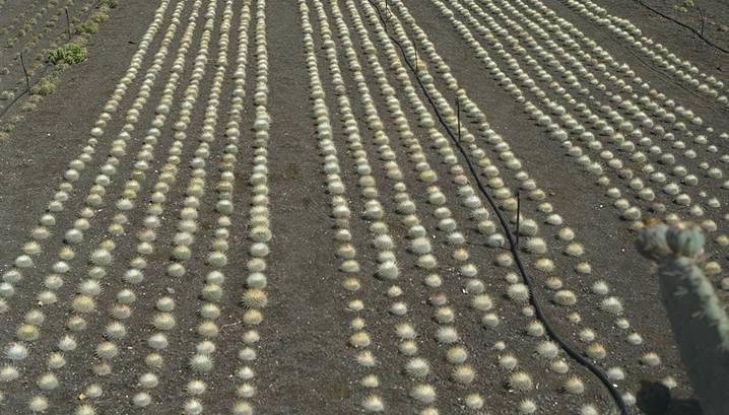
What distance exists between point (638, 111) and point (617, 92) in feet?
7.48

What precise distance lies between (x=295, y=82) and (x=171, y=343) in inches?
634

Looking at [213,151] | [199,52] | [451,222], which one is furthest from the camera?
[199,52]

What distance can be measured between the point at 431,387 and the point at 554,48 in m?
24.6

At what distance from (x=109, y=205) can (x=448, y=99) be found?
46.0ft

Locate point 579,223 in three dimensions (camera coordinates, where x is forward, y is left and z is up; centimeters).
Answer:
(1833, -592, -45)

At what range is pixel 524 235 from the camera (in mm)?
17688

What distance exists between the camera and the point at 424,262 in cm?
1638

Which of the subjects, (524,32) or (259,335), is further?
(524,32)

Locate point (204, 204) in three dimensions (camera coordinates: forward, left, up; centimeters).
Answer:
(1880, 452, 9)

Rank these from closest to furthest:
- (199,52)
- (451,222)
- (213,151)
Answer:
1. (451,222)
2. (213,151)
3. (199,52)

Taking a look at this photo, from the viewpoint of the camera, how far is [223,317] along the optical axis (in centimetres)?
1451

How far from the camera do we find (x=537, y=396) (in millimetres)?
12594

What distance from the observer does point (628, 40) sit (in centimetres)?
3412

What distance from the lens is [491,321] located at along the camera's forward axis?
14438mm

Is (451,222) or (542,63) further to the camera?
(542,63)

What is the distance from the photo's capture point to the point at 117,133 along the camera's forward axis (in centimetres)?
2286

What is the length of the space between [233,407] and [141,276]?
16.0ft

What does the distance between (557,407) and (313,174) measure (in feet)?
35.5

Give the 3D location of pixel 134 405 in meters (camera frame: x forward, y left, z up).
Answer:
(12.18, 4.21, -3.63)

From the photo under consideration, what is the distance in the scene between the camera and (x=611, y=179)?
2091cm

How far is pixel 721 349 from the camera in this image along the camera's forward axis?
764 centimetres

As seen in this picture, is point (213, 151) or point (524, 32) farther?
point (524, 32)
